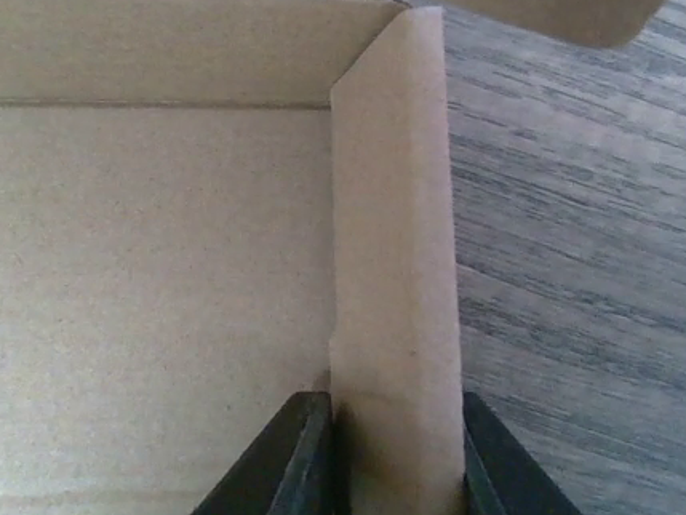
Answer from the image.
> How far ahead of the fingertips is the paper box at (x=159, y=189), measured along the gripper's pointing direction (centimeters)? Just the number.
1.9
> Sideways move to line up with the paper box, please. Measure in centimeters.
left by 3.6
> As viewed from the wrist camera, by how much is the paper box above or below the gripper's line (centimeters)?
up by 3.2
